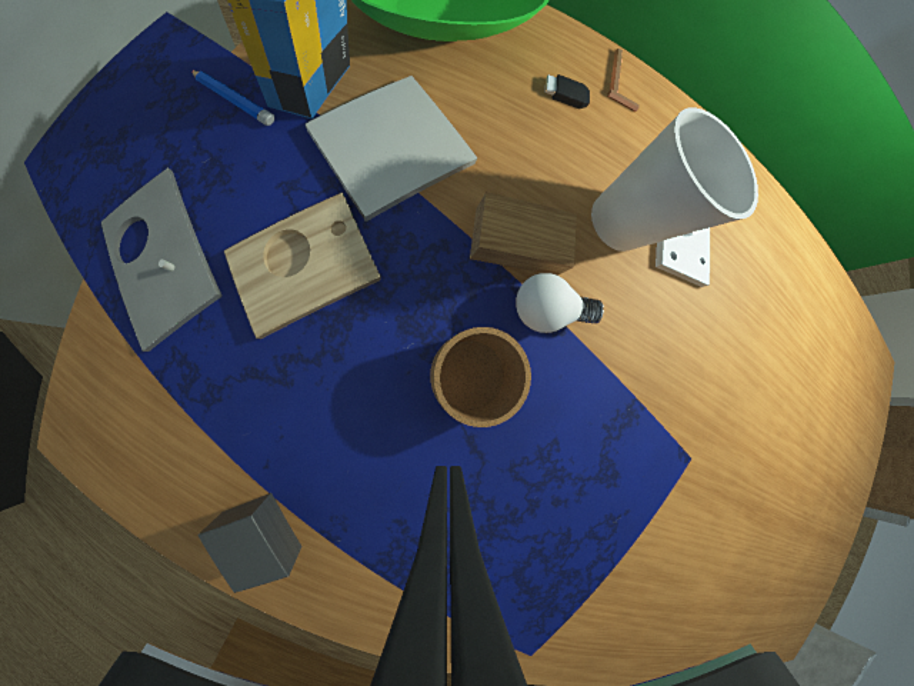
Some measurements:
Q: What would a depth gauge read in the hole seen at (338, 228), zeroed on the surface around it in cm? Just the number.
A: 0.5
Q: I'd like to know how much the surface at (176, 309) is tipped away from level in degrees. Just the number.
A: 0
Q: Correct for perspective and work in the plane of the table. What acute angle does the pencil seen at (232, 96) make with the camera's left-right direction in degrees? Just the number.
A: 37
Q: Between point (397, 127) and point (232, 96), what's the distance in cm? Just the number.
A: 13.8
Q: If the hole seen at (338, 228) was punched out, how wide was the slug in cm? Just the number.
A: 1.0
